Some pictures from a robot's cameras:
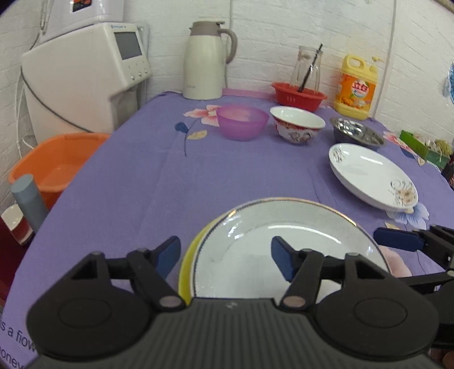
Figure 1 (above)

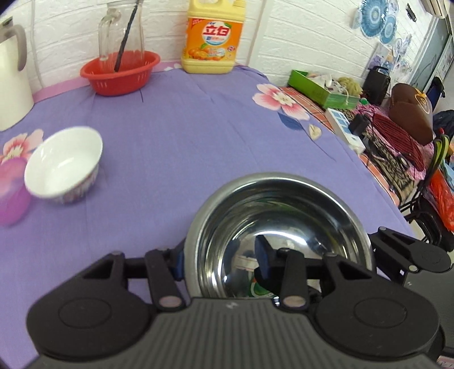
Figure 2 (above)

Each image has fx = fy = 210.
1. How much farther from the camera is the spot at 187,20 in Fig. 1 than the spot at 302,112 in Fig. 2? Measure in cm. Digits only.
8.9
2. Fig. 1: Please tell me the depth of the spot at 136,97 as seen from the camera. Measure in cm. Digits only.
66.9
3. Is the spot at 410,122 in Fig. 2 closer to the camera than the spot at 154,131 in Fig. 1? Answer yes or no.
no
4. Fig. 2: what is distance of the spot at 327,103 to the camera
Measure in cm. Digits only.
66.9
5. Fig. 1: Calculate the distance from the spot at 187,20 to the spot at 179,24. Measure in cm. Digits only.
3.1
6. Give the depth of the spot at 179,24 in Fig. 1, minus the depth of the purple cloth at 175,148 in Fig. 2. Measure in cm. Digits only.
24.7
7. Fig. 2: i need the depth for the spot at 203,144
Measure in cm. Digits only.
31.0
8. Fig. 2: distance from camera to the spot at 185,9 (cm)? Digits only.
39.7
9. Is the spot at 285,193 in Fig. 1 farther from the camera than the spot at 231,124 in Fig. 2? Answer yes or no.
no
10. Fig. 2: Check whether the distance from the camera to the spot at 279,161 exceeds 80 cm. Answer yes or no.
no
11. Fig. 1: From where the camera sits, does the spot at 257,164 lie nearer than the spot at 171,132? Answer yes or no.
yes
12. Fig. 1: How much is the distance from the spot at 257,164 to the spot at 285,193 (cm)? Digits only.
7.3
